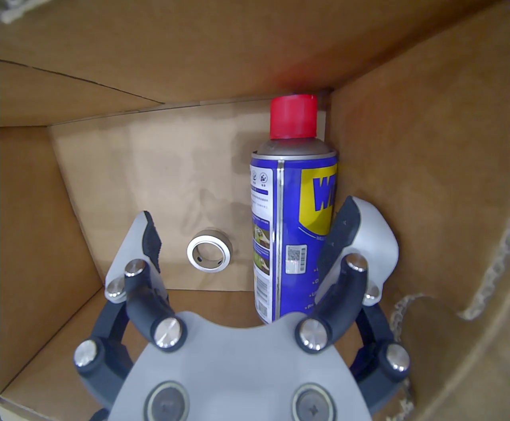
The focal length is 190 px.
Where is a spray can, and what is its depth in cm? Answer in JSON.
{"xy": [293, 170], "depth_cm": 12.1}
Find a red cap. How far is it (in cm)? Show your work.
Position in the image: (293, 113)
Edge pixels: (270, 116), (316, 116)
Span in the image = 316 - 270 = 46 px
Actual span ≈ 3.2 cm
Distance = focal length × actual span / span in the image = 190 × 3.2 / 46 = 13.2 cm
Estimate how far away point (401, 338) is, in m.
0.07
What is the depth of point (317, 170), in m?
0.12
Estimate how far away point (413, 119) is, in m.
0.07
